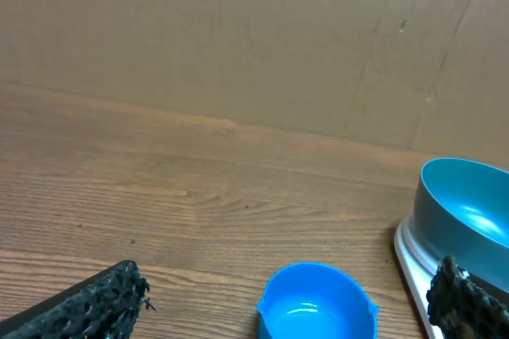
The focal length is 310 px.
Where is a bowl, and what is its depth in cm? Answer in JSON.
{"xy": [494, 221], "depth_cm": 36.9}
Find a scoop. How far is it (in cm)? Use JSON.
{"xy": [315, 301], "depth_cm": 26.8}
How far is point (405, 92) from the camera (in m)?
0.590
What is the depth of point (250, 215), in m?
0.369
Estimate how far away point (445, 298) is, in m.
0.093
